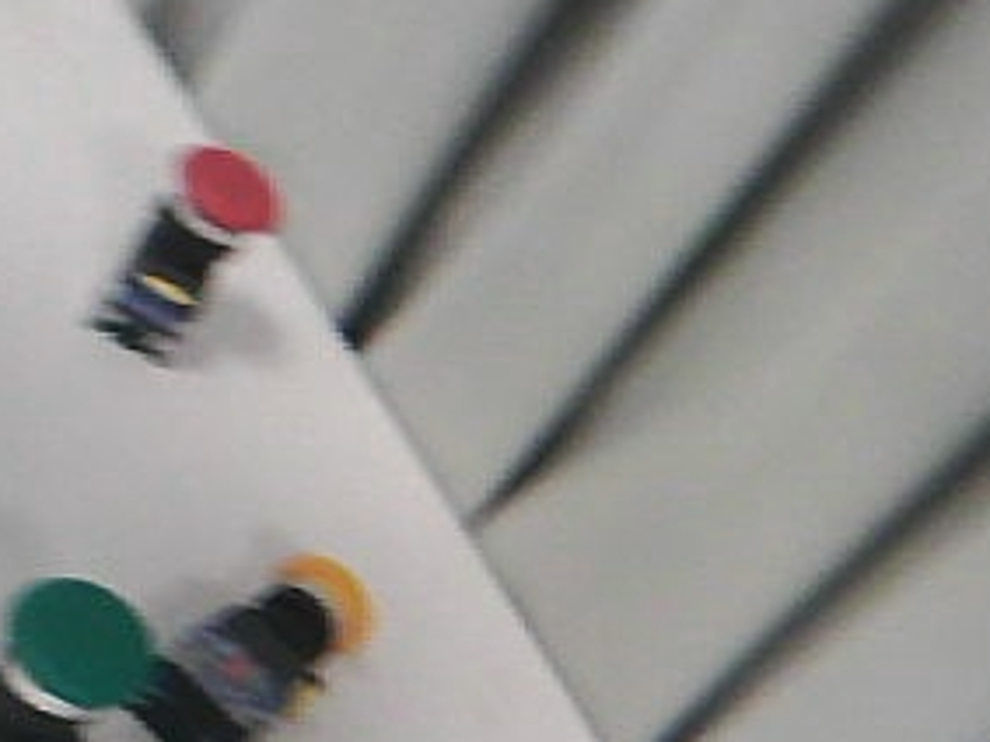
The breadth of the green-capped button @ (82, 645) is about 0.04 meters.
The z-distance from the camera to the red button @ (222, 183) is 0.60 meters.
The estimated distance from the red button @ (222, 183) to the green-capped button @ (82, 645) is 0.22 meters.
